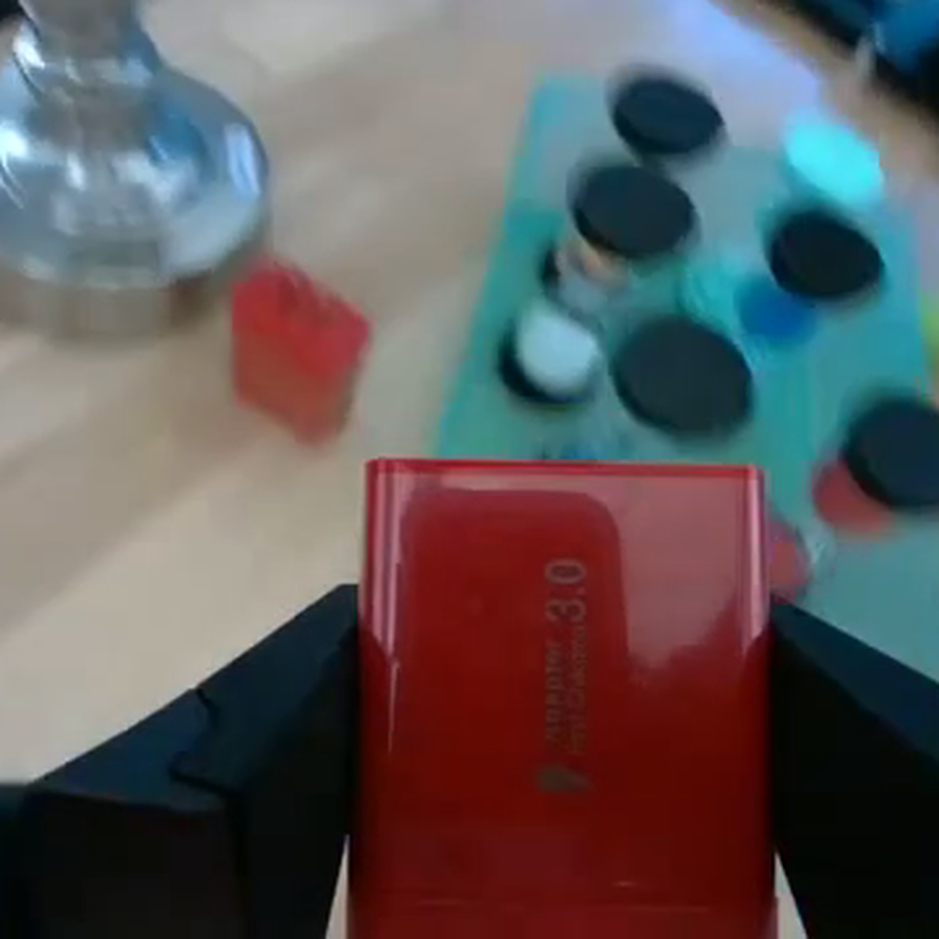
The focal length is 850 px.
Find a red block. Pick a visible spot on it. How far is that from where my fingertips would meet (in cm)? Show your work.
Where the fingertips would meet: pixel (547, 625), depth ≈ 11.0 cm
Red block: pixel (567, 627), depth ≈ 8.8 cm
Ahead = object depth - fingertip depth = 8.8 - 11.0 = -2.2 cm
Right of the fingertips ≈ 0.0 cm
Down from the fingertips ≈ -0.4 cm
Distance = √(ahead² + right² + down²) = √((-2.2)² + 0.0² + (-0.4)²) = 2.2 cm
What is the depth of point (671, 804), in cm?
8.5
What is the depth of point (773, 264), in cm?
30.5
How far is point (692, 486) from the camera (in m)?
0.09
